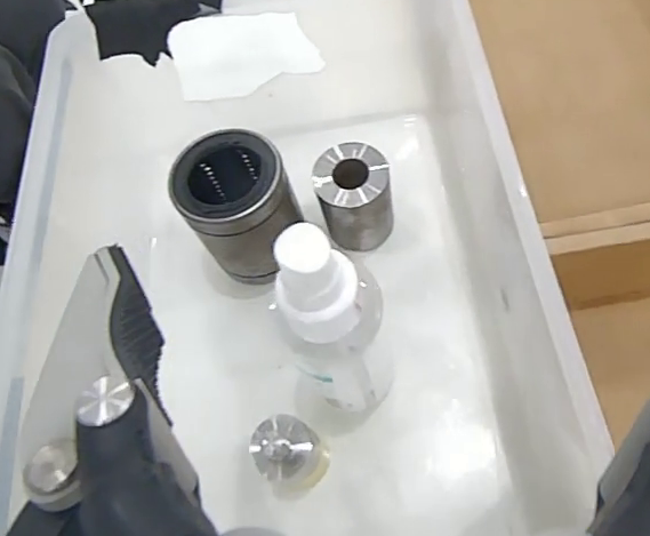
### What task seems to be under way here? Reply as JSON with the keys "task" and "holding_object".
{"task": "picking items from a bin", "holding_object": false}

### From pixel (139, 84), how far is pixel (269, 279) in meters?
0.126

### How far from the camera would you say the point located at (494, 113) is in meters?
0.216

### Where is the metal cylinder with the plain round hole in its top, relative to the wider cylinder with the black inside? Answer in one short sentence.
It is next to the wider cylinder, on its right.

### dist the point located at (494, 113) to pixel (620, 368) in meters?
0.142

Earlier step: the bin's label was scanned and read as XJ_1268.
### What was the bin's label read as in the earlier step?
XJ_1268

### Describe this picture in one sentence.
A gripper reaches over a white plastic bin holding a clear bottle with a white cap and several round metal parts.

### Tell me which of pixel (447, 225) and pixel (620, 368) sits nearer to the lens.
pixel (620, 368)

